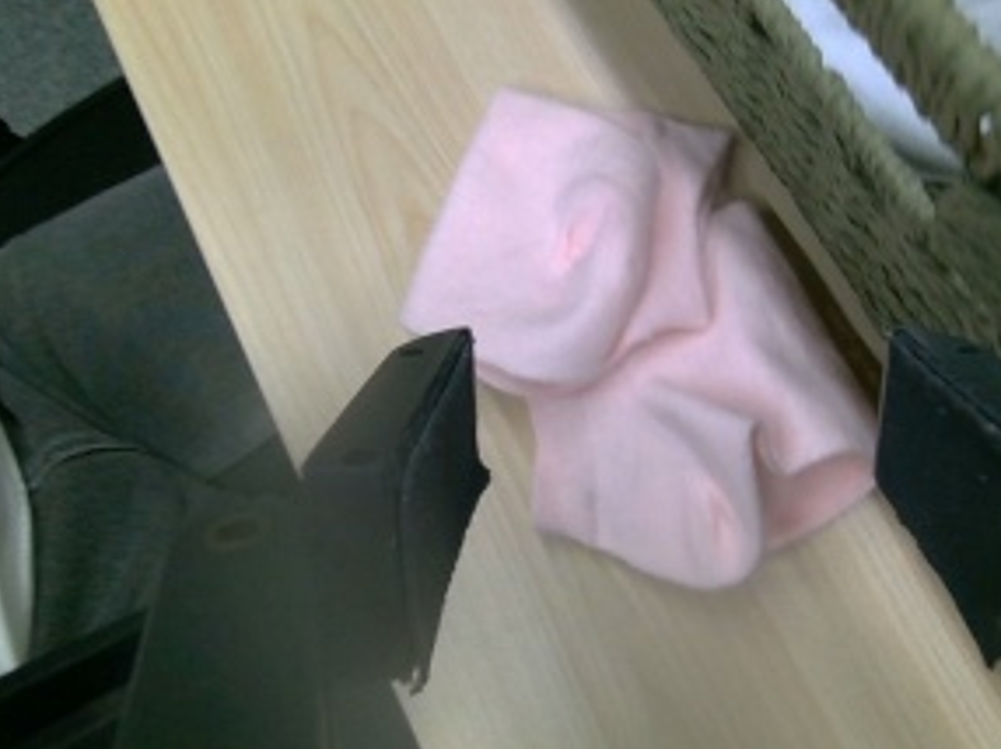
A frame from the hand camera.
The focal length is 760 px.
Width-wise, the pink sock at (558, 267) comes in at 8.2 centimeters.
Relative to the camera, the pink sock at (558, 267) sits at a depth of 22.6 centimeters.
The distance between the lens and the pink cloth at (624, 292) is 22.3 centimeters.
